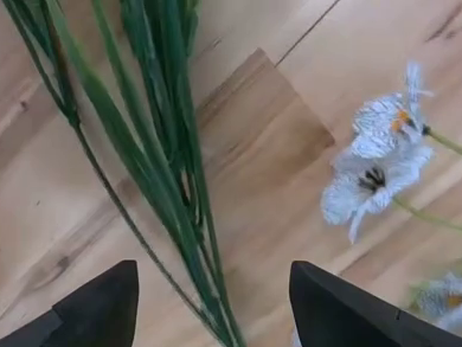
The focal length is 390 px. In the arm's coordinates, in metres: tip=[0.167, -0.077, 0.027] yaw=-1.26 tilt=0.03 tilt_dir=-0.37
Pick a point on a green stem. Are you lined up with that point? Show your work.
Green stem: at (156, 175)
Where the gripper would land: (207, 226)
Offset right in the image ≈ -0.019 m
Offset up in the image ≈ 0.022 m
Image right, in the arm's axes = (cos(yaw), sin(yaw)) = (cos(-1.26), sin(-1.26)) = (0.306, -0.952)
Image up, in the arm's axes = (-sin(yaw), cos(yaw)) = (0.952, 0.306)
Move = offset right · image right + offset up · image up = -0.019 · (0.306, -0.952) + 0.022 · (0.952, 0.306) = (0.015, 0.025) m
Target = tip + move = (0.167, -0.077) + (0.015, 0.025) = (0.182, -0.052) m
Length of the move = √(0.015² + 0.025²) = 0.029 m
Lined up (within 0.02 m)? 0.029 ≥ 0.02, so no
